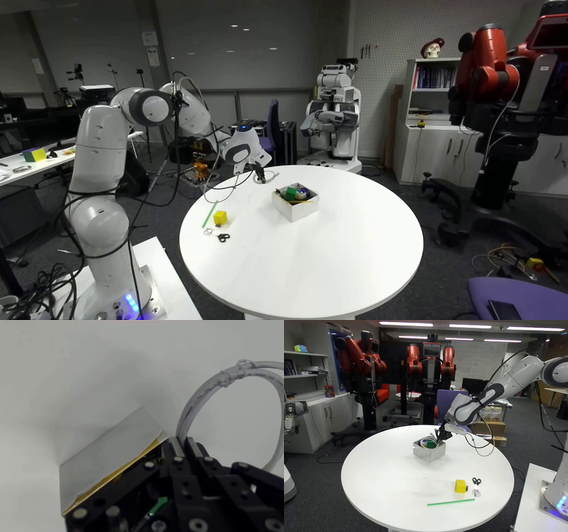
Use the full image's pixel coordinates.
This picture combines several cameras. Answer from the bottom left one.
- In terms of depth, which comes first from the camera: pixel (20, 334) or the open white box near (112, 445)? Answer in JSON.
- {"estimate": "pixel (20, 334)"}
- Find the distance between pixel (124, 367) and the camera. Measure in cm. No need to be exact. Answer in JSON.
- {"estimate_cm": 30}
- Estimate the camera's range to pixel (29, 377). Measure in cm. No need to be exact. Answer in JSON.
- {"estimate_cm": 26}
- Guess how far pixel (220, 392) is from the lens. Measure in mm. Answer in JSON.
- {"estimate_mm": 387}
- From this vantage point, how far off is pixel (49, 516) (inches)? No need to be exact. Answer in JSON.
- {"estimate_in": 15}
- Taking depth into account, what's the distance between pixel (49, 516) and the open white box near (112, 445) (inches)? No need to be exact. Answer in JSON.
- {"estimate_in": 8}
